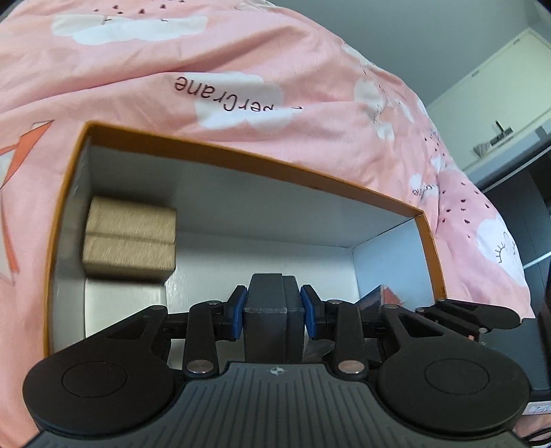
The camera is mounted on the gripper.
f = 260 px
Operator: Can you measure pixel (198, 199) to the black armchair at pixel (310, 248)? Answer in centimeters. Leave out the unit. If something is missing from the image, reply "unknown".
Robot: unknown
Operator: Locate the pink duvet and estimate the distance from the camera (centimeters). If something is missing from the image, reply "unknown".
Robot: (241, 69), 27.5cm
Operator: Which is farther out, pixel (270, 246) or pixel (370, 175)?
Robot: pixel (370, 175)
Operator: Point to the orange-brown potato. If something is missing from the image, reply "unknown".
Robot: unknown
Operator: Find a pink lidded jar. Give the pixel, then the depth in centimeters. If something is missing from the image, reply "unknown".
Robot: unknown
